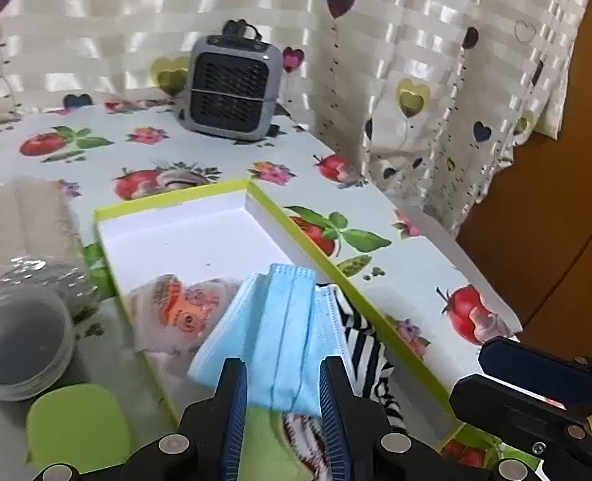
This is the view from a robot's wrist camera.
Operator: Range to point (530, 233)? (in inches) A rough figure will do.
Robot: ~35 inches.
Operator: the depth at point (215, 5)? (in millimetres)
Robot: ~497 millimetres.
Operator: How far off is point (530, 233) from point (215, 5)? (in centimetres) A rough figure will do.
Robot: ~89 centimetres.
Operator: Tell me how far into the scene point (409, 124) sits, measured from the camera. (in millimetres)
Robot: ~719 millimetres.
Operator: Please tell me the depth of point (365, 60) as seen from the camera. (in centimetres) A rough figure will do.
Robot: ~56 centimetres.
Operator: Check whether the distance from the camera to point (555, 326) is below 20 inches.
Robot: No.
